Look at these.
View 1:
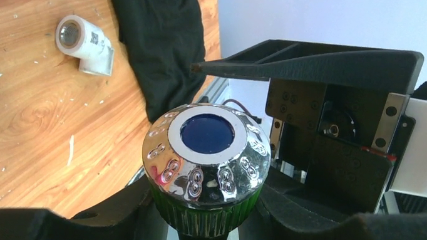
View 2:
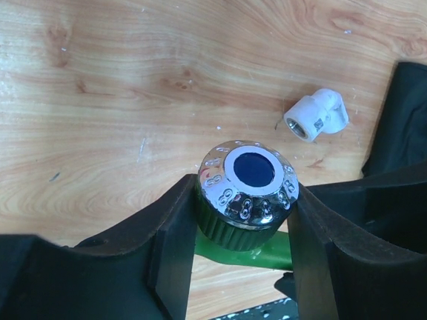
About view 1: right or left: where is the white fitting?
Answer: Left
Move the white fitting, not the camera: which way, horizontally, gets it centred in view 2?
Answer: Left
